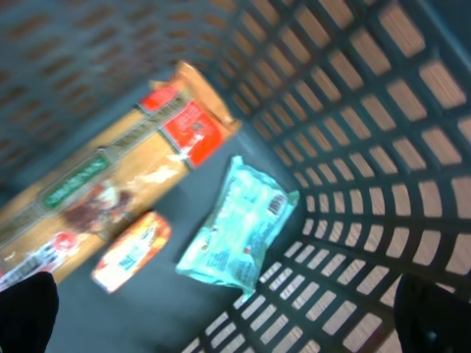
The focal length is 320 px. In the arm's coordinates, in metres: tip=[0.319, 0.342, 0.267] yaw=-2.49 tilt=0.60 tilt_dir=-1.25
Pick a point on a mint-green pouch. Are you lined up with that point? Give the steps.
Mint-green pouch: at (221, 261)
Going straight down, the gripper lands at: (169, 235)
Error right in the picture ≈ 0.048 m
Error up in the picture ≈ -0.023 m
Picture right, in the arm's axes = (cos(yaw), sin(yaw)) = (cos(-2.49), sin(-2.49)) = (-0.795, -0.606)
Picture up, in the arm's axes = (-sin(yaw), cos(yaw)) = (0.606, -0.795)
Move = error right · picture right + error up · picture up = 0.048 · (-0.795, -0.606) + (-0.023) · (0.606, -0.795) = (-0.052, -0.011) m
New position = tip + move = (0.319, 0.342) + (-0.052, -0.011) = (0.267, 0.331) m
Distance to move = √((-0.052)² + (-0.011)²) = 0.053 m
Lined up (within 0.02 m)? 0.053 ≥ 0.02, so no
